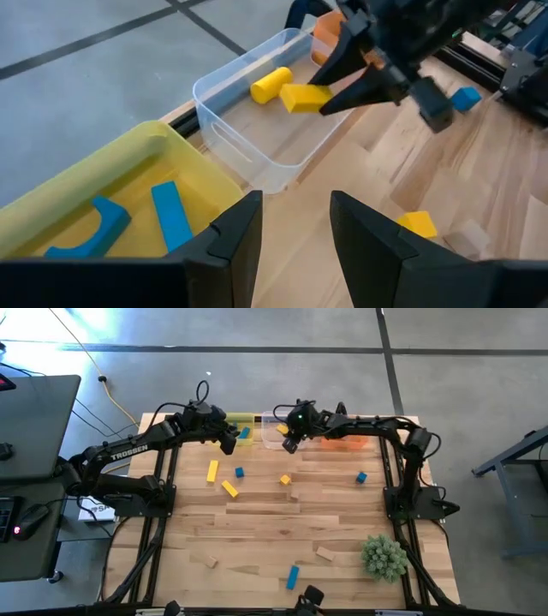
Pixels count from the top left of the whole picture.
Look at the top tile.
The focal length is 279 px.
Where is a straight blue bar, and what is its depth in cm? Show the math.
Location: (171, 213)
Opposite edges: (159, 219), (183, 211)
Size in pixels = √((183 - 159)² + (219 - 211)²) = 25 px
True size ≈ 2.4 cm
Distance = focal length × true size / size in pixels = 279 × 2.4 / 25 = 26.8 cm
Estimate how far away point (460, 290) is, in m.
0.045
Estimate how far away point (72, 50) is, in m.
1.511
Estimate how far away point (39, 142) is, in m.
1.189
